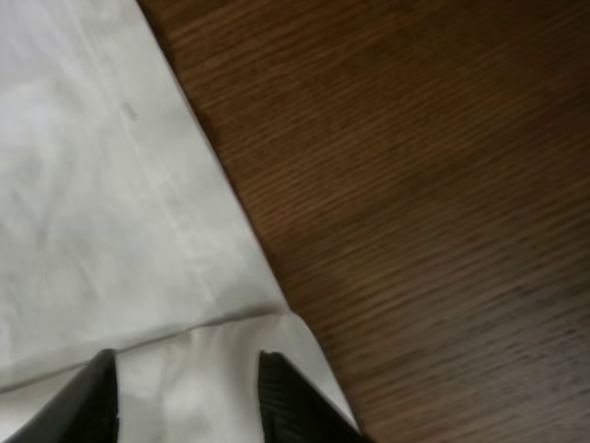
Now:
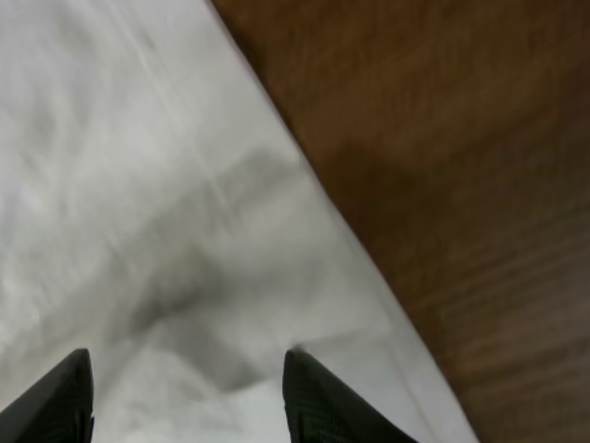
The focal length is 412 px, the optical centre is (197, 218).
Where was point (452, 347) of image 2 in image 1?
[340, 356]
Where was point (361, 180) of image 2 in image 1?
[284, 233]
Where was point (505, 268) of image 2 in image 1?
[375, 301]
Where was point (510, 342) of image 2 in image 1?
[376, 352]
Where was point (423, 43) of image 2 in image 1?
[329, 143]
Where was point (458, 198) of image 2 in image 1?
[347, 250]
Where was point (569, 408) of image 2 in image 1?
[409, 396]
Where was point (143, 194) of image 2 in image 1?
[117, 231]
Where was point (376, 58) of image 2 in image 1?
[298, 149]
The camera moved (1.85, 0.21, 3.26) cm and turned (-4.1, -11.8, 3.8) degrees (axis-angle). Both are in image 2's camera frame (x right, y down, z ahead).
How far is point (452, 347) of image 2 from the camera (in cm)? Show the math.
Match in image 1: (340, 356)
Lens distortion: small
With the camera's turn undone = (340, 356) rotated by (4.1, 11.8, -3.8) degrees = (448, 323)
Shift in y = 323 - 347 = -24 px
Pixels from centre = 323 - 218 = 105 px
Depth = (focal length × move down - pixels from centre × move ahead) / shift = (412 × 0.21 - 105 × 3.26) / (-24) = (86.52 - 342.3) / (-24) = -255.78 / (-24) = 10.7 cm
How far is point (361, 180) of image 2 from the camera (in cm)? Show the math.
Match in image 1: (284, 233)
Lens distortion: small
With the camera's turn undone = (284, 233) rotated by (4.1, 11.8, -3.8) degrees = (378, 194)
Shift in x = 378 - 361 = 17 px
Pixels from centre = 378 - 197 = 181 px
Depth = (focal length × move right - pixels from centre × move ahead) / shift = (412 × 1.85 - 181 × 3.26) / 17 = (762.2 - 590.06) / 17 = 172.14 / 17 = 10.1 cm
